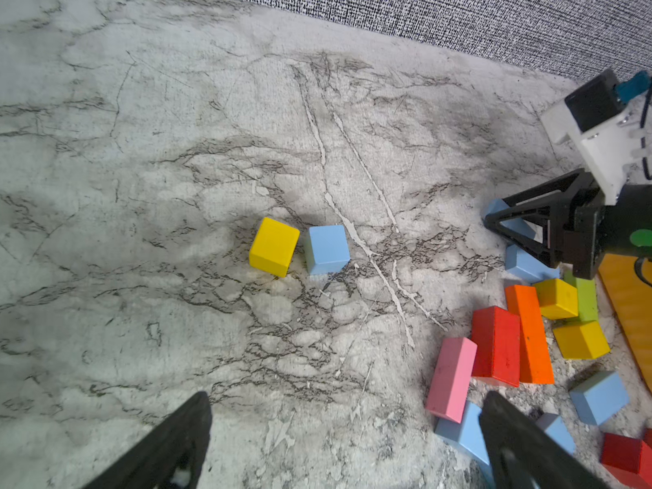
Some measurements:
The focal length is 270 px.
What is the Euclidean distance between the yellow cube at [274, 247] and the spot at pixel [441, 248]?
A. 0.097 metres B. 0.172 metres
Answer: B
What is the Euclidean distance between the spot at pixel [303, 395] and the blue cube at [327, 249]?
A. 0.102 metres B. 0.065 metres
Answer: A
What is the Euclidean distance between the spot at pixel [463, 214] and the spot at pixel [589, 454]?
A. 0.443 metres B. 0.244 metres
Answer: B
